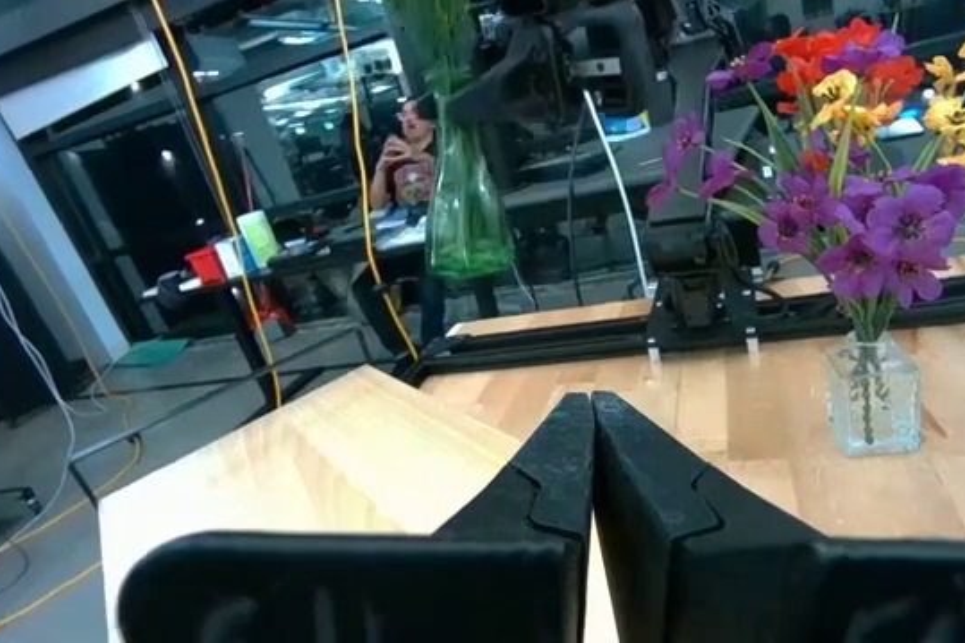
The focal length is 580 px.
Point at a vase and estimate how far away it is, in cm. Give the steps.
Location: (874, 375)
Endpoints: (874, 341), (874, 454)
Apparent span = 454 - 341 = 113 px
Actual span: about 8.7 cm
Depth = focal length * actual span / apparent span = 580 * 8.7 / 113 = 44.7 cm
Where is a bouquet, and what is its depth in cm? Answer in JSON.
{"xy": [851, 212], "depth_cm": 32.8}
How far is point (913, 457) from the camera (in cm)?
43.0
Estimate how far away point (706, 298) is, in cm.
64.8
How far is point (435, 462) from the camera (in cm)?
31.3
